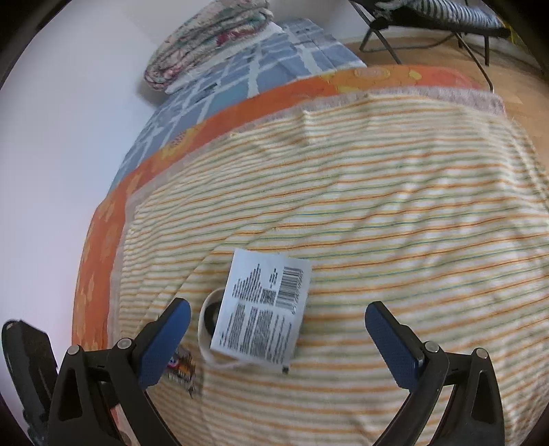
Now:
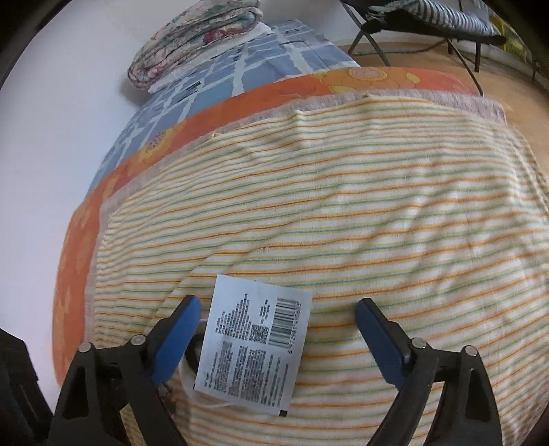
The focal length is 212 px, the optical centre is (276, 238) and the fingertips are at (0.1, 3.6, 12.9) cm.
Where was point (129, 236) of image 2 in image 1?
[156, 224]
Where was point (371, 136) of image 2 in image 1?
[369, 131]
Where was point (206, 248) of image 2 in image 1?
[226, 231]
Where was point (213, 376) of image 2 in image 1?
[227, 335]
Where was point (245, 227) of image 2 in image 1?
[260, 212]
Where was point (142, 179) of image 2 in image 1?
[167, 175]
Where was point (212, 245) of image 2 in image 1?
[231, 228]
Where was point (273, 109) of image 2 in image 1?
[284, 110]
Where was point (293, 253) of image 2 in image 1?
[298, 231]
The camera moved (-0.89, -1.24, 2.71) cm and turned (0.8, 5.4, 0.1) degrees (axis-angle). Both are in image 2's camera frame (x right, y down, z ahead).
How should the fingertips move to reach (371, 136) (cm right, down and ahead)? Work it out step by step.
Match in image 1: (369, 131)
Lens distortion: significant, but it mostly cancels in the depth
With the camera's turn undone = (369, 131) rotated by (-0.8, -5.4, -0.1) degrees = (345, 138)
Parallax in x = 345 − 371 = -26 px
Pixels from centre = 345 − 276 = 69 px
Depth = (focal length × move right − pixels from centre × move ahead) / parallax = (212 × (-0.89) − 69 × 2.71) / (-26) = (-188.68 − 186.99) / (-26) = -375.67 / (-26) = 14.4 cm
Right of the camera ≈ 7.7 cm
Down from the camera ≈ -8.3 cm
From the fingertips = (right, down, depth) − fingertips = (7.7, -8.3, 14.4) − (0.1, 3.6, 12.9) = (7.6, -11.9, 1.5) cm
If I closed now, would that point be between the fingertips? no
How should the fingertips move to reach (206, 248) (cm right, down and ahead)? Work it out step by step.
Match in image 1: (226, 231)
Lens distortion: too large to triangulate
Depth ≈ 16.4 cm
Right of the camera ≈ -5.6 cm
Down from the camera ≈ 0.8 cm
From the fingertips = (right, down, depth) − fingertips = (-5.6, 0.8, 16.4) − (0.1, 3.6, 12.9) = (-5.7, -2.8, 3.5) cm
If I closed now, would that point be between the fingertips? no
